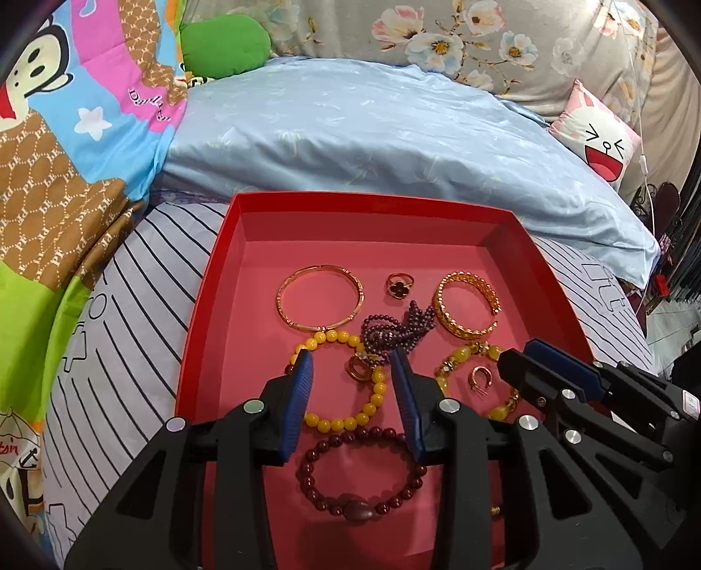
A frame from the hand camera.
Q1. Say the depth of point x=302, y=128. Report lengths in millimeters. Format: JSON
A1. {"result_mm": 296}

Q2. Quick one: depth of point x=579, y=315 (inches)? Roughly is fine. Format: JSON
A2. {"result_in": 8}

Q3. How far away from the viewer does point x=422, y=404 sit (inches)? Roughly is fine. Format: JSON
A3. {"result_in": 3}

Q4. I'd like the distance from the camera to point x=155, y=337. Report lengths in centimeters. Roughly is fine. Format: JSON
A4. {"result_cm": 15}

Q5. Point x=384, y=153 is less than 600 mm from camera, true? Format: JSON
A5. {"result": true}

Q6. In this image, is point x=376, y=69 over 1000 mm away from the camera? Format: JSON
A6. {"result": false}

